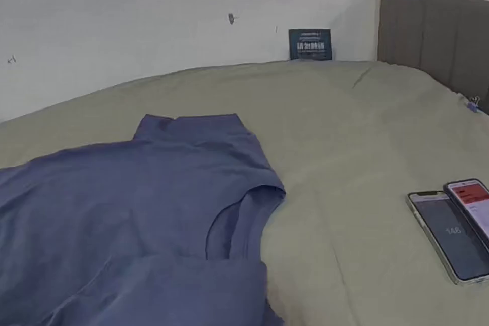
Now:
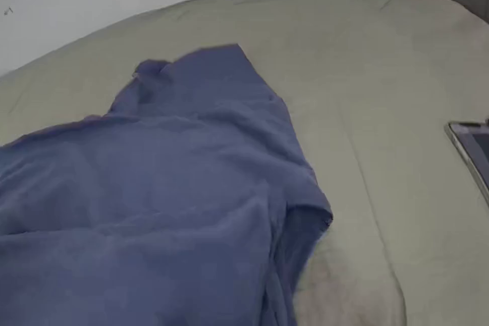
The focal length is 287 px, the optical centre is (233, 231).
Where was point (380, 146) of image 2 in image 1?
[348, 217]
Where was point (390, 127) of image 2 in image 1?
[357, 201]
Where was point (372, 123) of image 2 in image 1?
[342, 198]
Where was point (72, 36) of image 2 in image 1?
[71, 93]
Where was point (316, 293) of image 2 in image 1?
out of view
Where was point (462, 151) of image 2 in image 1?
[418, 217]
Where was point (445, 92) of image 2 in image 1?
[408, 163]
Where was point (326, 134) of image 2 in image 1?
[302, 209]
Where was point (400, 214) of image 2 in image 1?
[363, 274]
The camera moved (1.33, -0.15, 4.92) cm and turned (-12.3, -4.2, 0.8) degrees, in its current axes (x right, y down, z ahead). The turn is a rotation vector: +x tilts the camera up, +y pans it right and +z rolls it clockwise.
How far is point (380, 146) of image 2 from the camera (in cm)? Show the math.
Match in image 1: (348, 217)
Lens distortion: too large to triangulate
Depth: about 24.6 cm
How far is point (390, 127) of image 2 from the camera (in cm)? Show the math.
Match in image 1: (357, 201)
Lens distortion: too large to triangulate
Depth: about 25.8 cm
